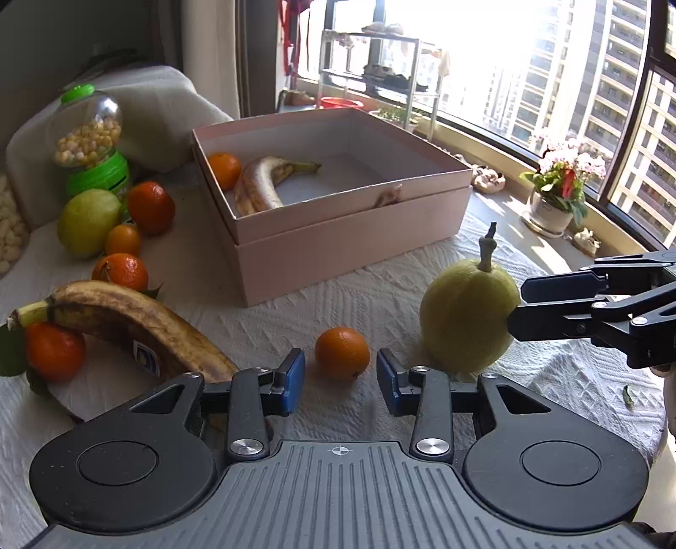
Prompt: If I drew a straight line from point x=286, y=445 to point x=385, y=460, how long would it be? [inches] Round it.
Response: Around 1 in.

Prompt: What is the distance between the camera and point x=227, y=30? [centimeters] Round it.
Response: 38 cm, roughly.

